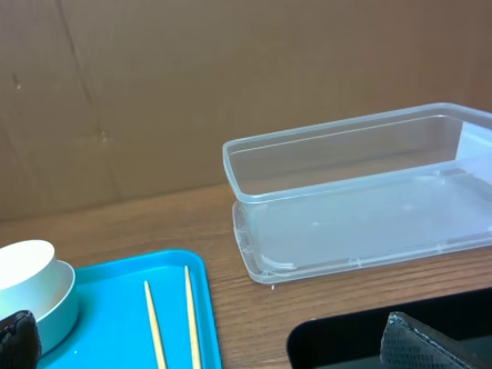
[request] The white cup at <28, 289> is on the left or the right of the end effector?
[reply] left
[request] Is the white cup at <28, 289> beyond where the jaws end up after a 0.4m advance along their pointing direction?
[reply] no
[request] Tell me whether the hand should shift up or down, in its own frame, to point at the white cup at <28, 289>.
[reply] down
